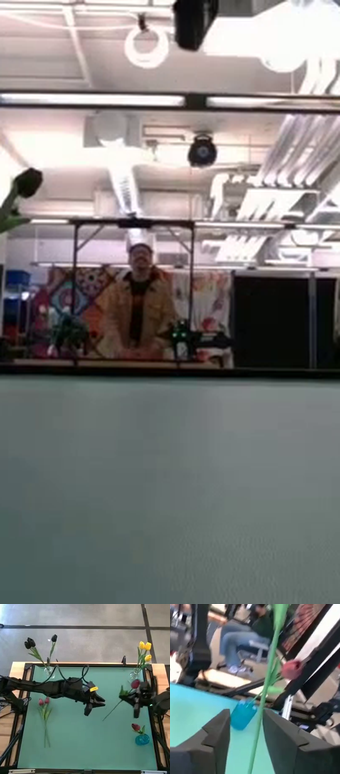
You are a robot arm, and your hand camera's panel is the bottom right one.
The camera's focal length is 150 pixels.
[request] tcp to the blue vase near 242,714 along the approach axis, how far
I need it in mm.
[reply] Approximately 318 millimeters
